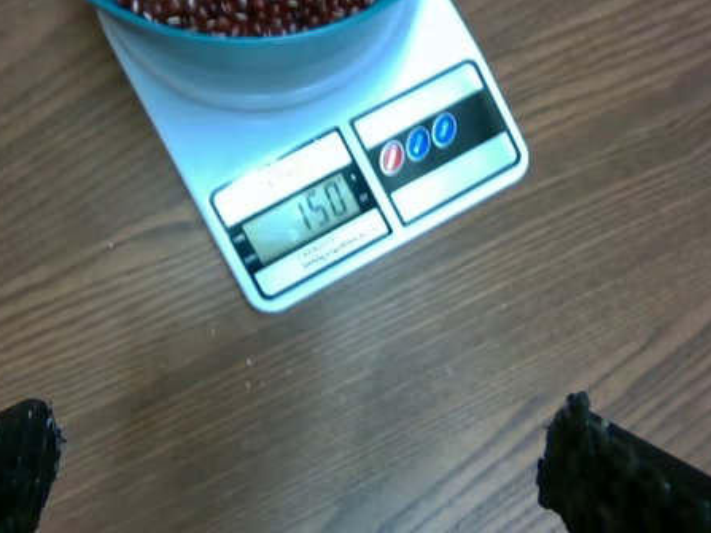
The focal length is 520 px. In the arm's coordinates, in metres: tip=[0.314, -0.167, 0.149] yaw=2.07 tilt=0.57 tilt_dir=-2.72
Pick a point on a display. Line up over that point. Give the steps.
Display: at (320, 207)
Going straight down, the gripper lands at: (291, 355)
Gap right in the image ≈ 0.012 m
Gap up in the image ≈ 0.068 m
Image right, in the arm's axes = (cos(yaw), sin(yaw)) = (cos(2.07), sin(2.07)) = (-0.479, 0.878)
Image up, in the arm's axes = (-sin(yaw), cos(yaw)) = (-0.878, -0.479)
Move = gap right × image right + gap up × image up = 0.012 × (-0.479, 0.878) + 0.068 × (-0.878, -0.479) = (-0.065, -0.022) m
Goal = tip + move = (0.314, -0.167) + (-0.065, -0.022) = (0.249, -0.189) m
Length of the move = √((-0.065)² + (-0.022)²) = 0.069 m
Lined up to begin with (within 0.02 m)? 0.069 ≥ 0.02, so no
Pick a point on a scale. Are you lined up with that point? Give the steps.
Scale: at (334, 158)
Going straight down, the gripper lands at: (291, 355)
Gap right in the image ≈ 0.019 m
Gap up in the image ≈ 0.091 m
Image right, in the arm's axes = (cos(yaw), sin(yaw)) = (cos(2.07), sin(2.07)) = (-0.479, 0.878)
Image up, in the arm's axes = (-sin(yaw), cos(yaw)) = (-0.878, -0.479)
Move = gap right × image right + gap up × image up = 0.019 × (-0.479, 0.878) + 0.091 × (-0.878, -0.479) = (-0.089, -0.027) m
Goal = tip + move = (0.314, -0.167) + (-0.089, -0.027) = (0.225, -0.194) m
Length of the move = √((-0.089)² + (-0.027)²) = 0.093 m
Lined up (within 0.02 m)? 0.093 ≥ 0.02, so no
